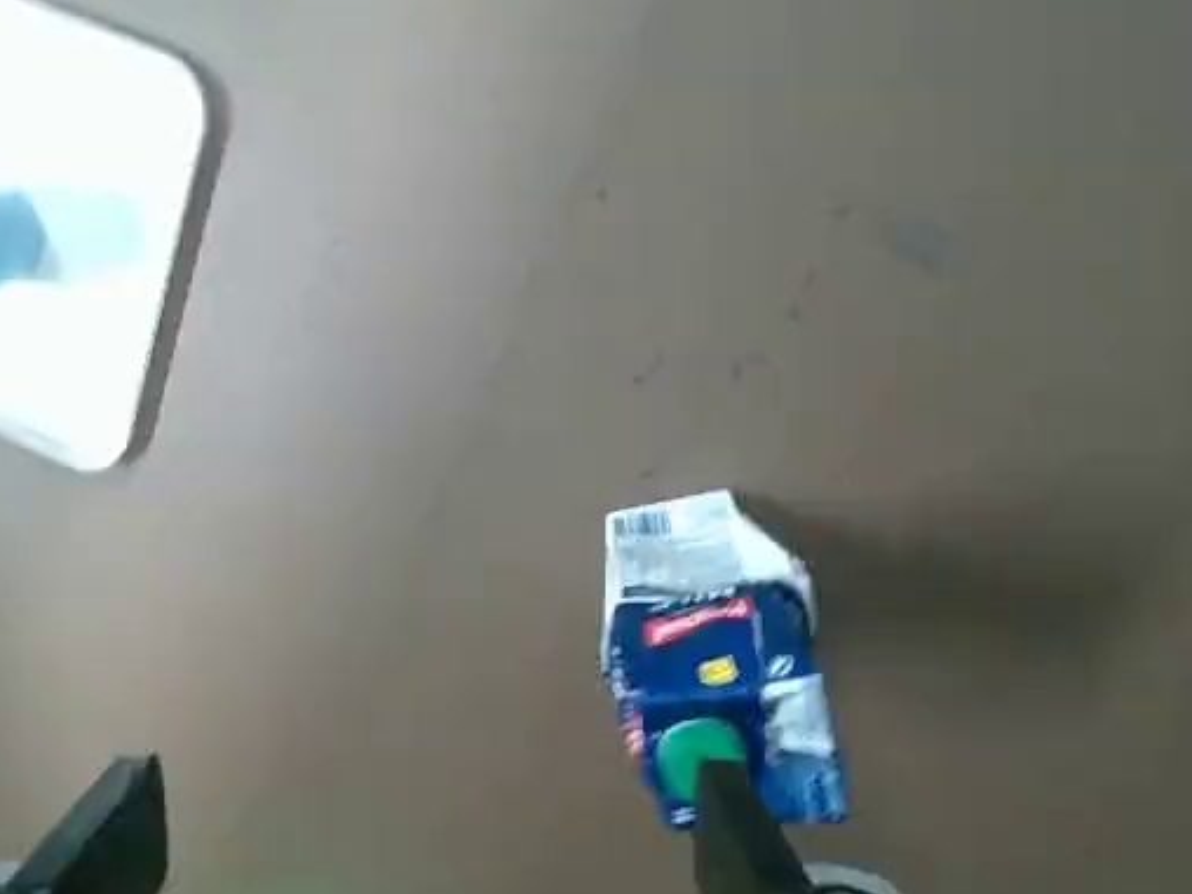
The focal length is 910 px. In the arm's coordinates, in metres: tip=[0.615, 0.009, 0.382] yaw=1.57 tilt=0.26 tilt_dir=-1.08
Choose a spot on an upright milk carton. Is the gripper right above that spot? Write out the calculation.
Upright milk carton: pixel (714, 658)
Where the gripper would land: (628, 393)
Gap right in the picture ≈ 0.051 m
Gap up in the picture ≈ -0.075 m
Picture right, in the arm's axes = (cos(yaw), sin(yaw)) = (cos(1.57), sin(1.57)) = (0.001, 1.000)
Picture up, in the arm's axes = (-sin(yaw), cos(yaw)) = (-1.000, 0.001)
Move = gap right × picture right + gap up × picture up = 0.051 × (0.001, 1.000) + (-0.075) × (-1.000, 0.001) = (0.075, 0.051) m
Target = tip + move = (0.615, 0.009) + (0.075, 0.051) = (0.690, 0.060) m
Distance to move = √(0.075² + 0.051²) = 0.091 m
Lined up (within 0.02 m)? 0.091 ≥ 0.02, so no
